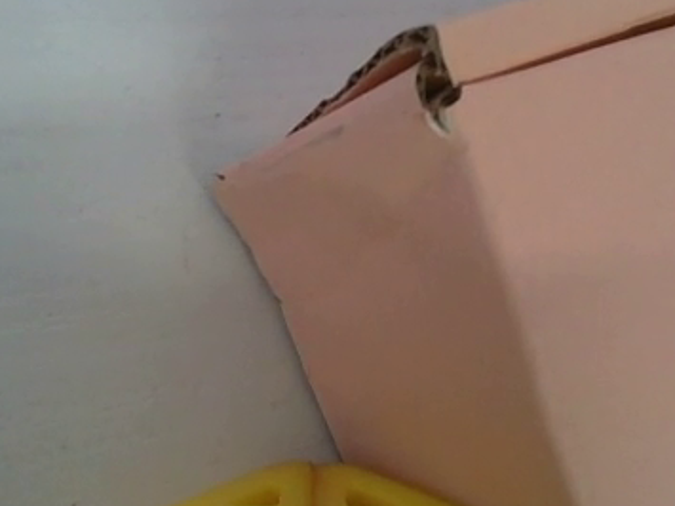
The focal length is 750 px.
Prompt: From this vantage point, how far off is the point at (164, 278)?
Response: Around 92 millimetres.

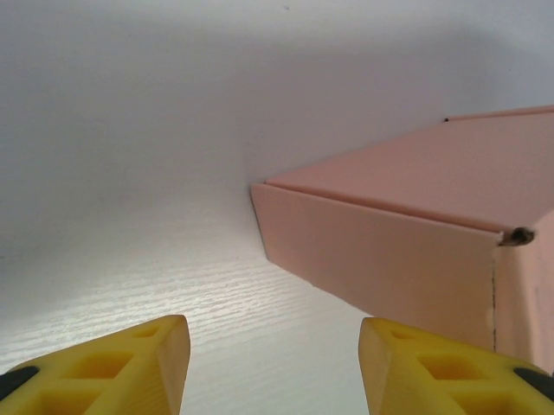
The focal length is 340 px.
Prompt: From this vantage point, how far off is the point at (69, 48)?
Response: Around 105 millimetres.

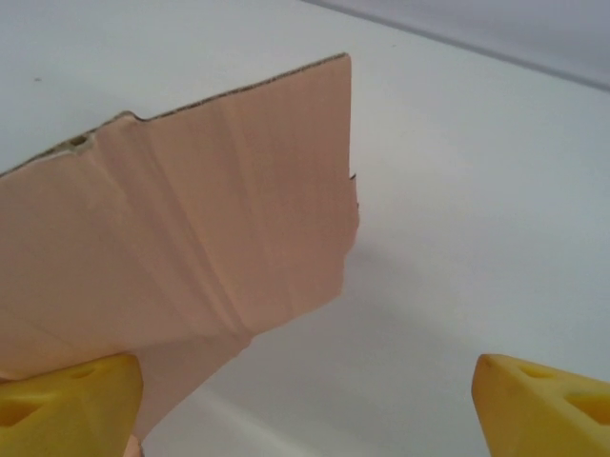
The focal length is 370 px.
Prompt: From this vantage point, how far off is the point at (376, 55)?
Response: Around 404 millimetres.

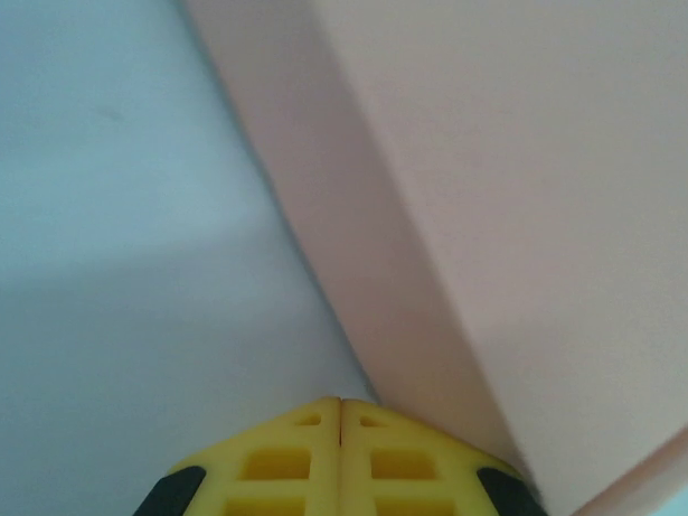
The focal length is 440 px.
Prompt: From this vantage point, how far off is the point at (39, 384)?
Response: Around 76 millimetres.

